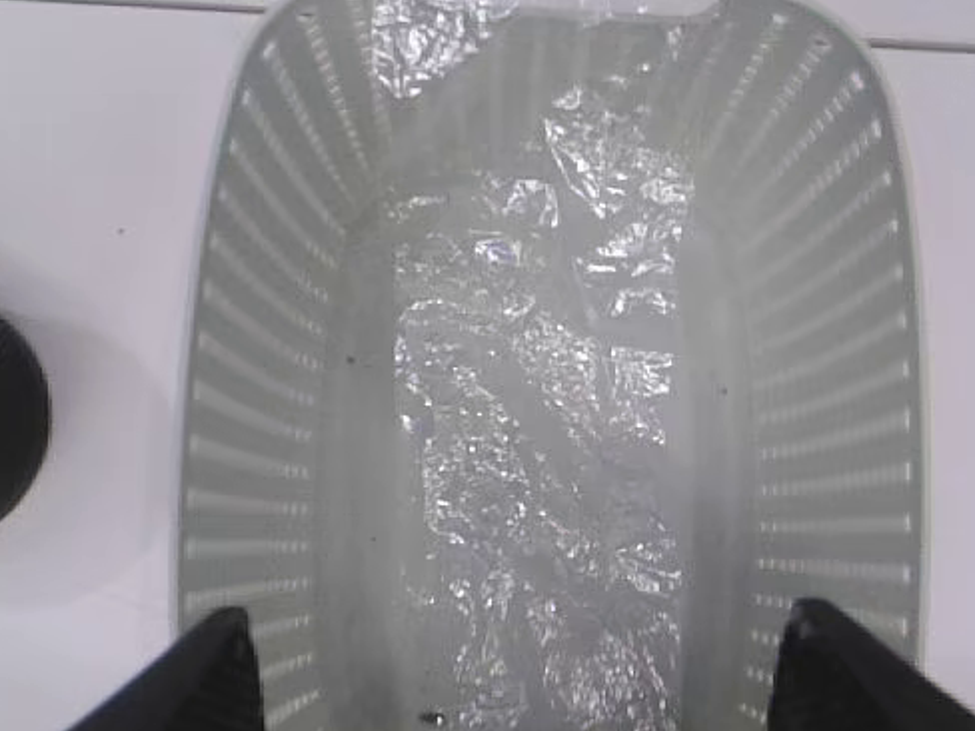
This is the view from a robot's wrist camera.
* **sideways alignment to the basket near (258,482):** 6.3 cm to the left
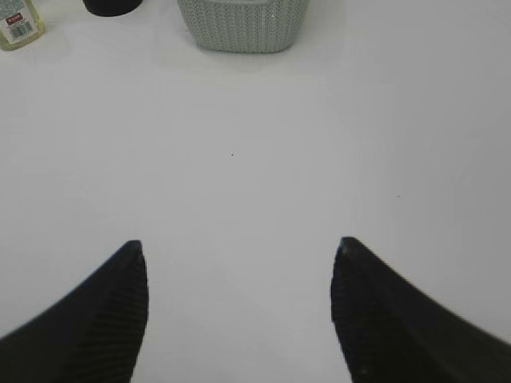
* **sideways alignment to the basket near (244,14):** 1.4 cm to the right
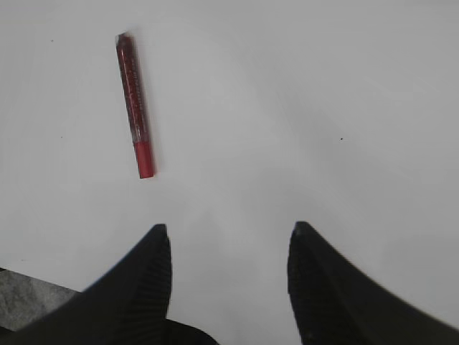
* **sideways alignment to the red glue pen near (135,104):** 7.7 cm to the left
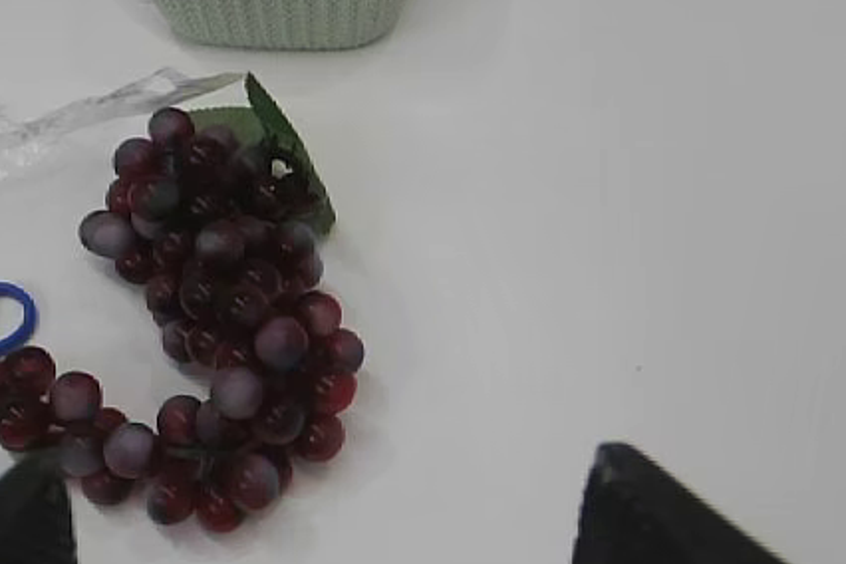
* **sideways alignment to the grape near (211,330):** 3.6 cm to the left
